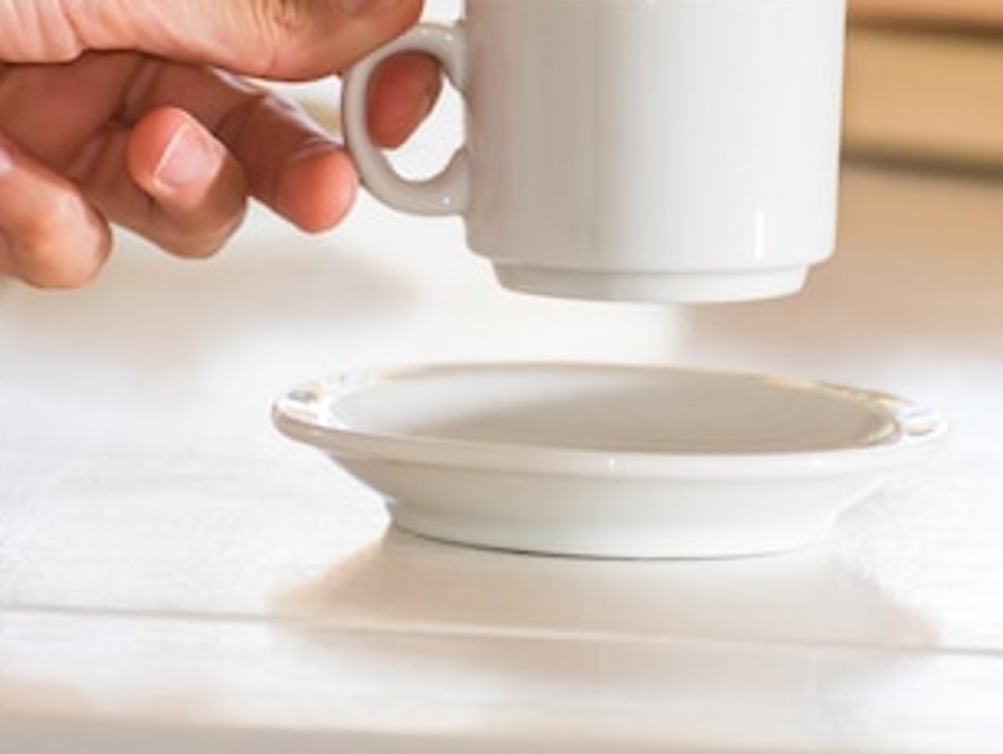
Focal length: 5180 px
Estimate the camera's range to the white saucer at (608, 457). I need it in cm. About 91.0 centimetres.
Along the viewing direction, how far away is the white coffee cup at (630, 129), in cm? Around 93.7 centimetres.
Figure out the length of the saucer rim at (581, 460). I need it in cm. 12.2 centimetres end to end.
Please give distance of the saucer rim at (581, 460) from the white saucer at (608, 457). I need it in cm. They're about 0.5 centimetres apart.
